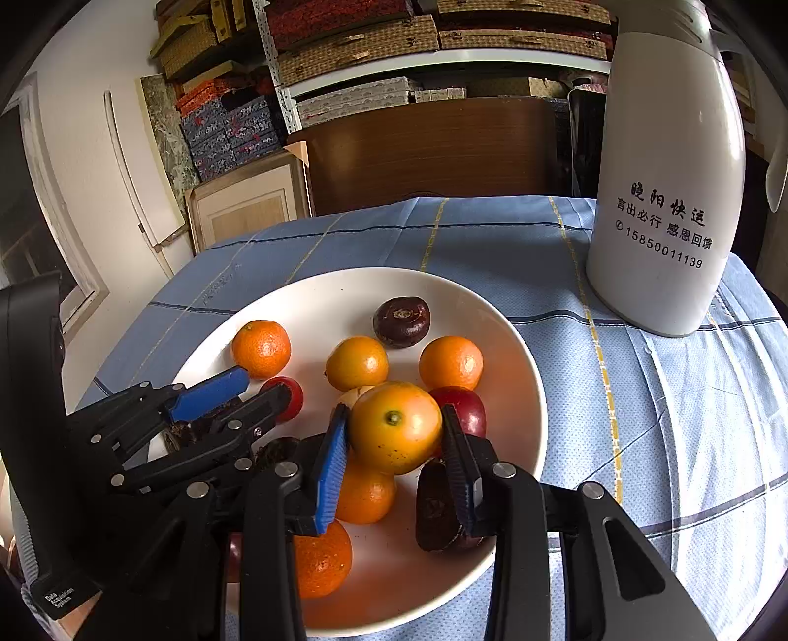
Could you estimate how far the yellow-orange round fruit at (395, 421) is from the camera? Tell me briefly.
=> The camera sees the yellow-orange round fruit at (395, 421) at a depth of 9.8 centimetres.
Give your best guess for how wide the yellow-orange round fruit at (395, 421) is. Tell me briefly.
=> In reality, the yellow-orange round fruit at (395, 421) is 3.3 centimetres wide.
What distance is the red fruit at (296, 395) from the camera at? Tell me briefly.
=> The red fruit at (296, 395) has a depth from the camera of 18.2 centimetres.
